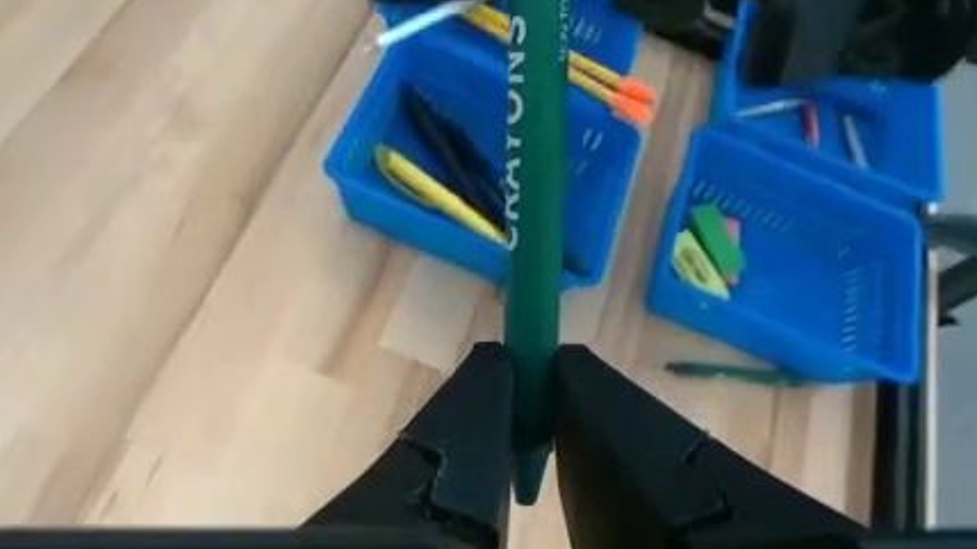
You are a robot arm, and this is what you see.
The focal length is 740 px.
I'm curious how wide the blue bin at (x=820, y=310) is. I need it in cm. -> ~15.7 centimeters
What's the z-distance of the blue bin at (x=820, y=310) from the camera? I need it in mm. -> ~466 millimeters
